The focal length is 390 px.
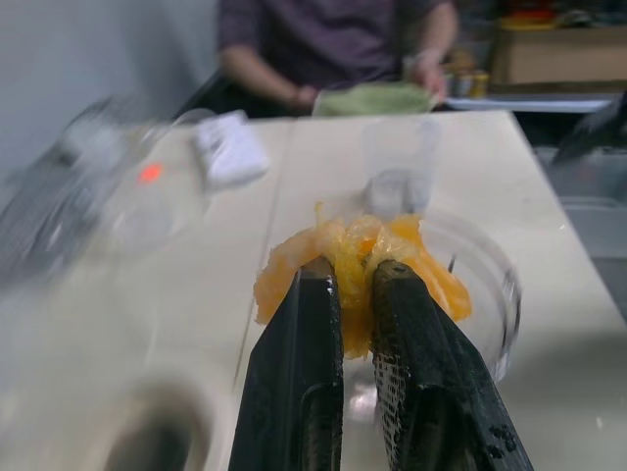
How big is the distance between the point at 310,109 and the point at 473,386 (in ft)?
3.11

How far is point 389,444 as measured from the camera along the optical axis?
0.243ft

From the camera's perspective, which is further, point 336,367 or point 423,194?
point 423,194

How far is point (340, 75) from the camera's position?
3.054 ft

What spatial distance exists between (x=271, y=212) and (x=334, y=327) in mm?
470

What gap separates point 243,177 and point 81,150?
214 millimetres

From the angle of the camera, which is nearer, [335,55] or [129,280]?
[129,280]

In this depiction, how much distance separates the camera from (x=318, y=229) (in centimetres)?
9.9

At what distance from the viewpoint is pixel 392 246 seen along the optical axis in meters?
0.10

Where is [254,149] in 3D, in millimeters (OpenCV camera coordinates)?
(-95, -137, 613)

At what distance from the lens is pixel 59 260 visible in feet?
1.57

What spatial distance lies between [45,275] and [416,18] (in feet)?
3.00

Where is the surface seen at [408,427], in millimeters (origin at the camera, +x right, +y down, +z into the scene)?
(16, 32, 64)

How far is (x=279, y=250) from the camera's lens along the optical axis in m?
0.11

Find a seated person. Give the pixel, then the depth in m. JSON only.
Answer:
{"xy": [333, 48], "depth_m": 0.898}

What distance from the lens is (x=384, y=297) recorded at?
0.260 ft

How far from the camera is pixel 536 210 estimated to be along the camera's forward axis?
19.12 inches

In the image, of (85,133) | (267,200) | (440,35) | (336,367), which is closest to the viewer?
(336,367)
